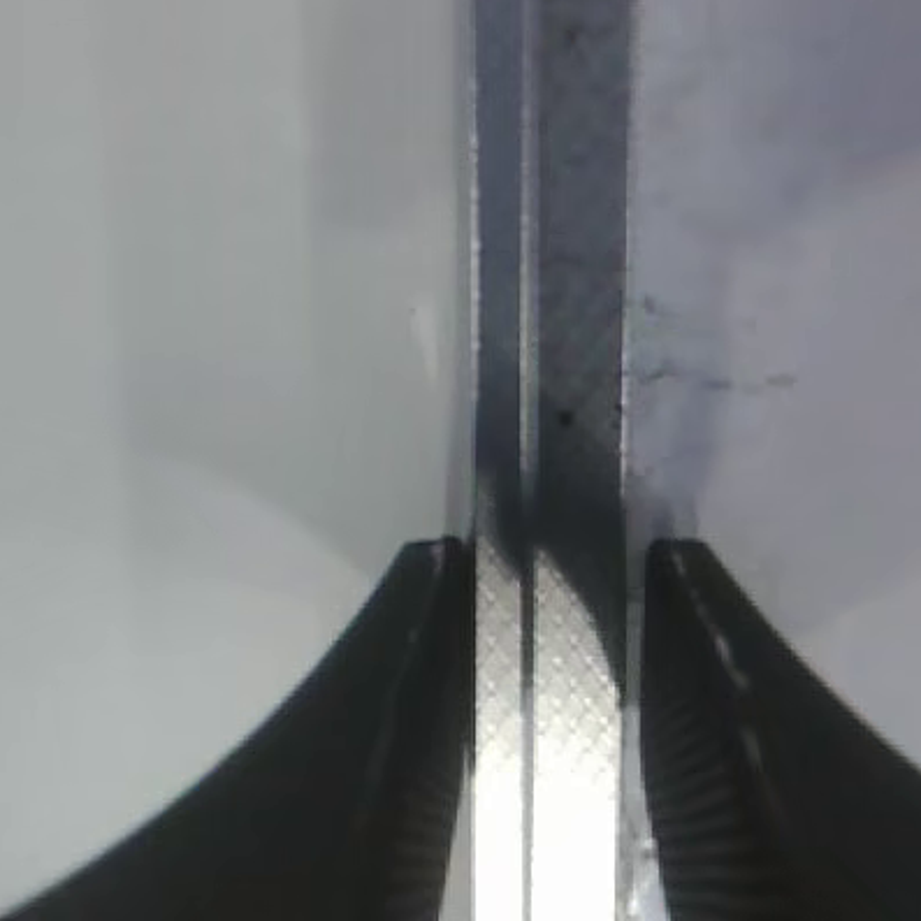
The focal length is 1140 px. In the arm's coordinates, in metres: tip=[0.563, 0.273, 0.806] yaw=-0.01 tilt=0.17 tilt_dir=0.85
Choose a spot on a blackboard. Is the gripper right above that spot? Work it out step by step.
Blackboard: pixel (905, 390)
Where the gripper would land: (551, 612)
Offset right in the picture ≈ 0.038 m
Offset up in the picture ≈ 0.023 m
Picture right, in the arm's axes = (cos(yaw), sin(yaw)) = (cos(-0.01), sin(-0.01)) = (1.000, -0.010)
Picture up, in the arm's axes = (-sin(yaw), cos(yaw)) = (0.010, 1.000)
Move = offset right × picture right + offset up × picture up = 0.038 × (1.000, -0.010) + 0.023 × (0.010, 1.000) = (0.038, 0.023) m
Target = tip + move = (0.563, 0.273) + (0.038, 0.023) = (0.601, 0.296) m
Distance to move = √(0.038² + 0.023²) = 0.044 m
Lined up (within 0.02 m)? 0.044 ≥ 0.02, so no
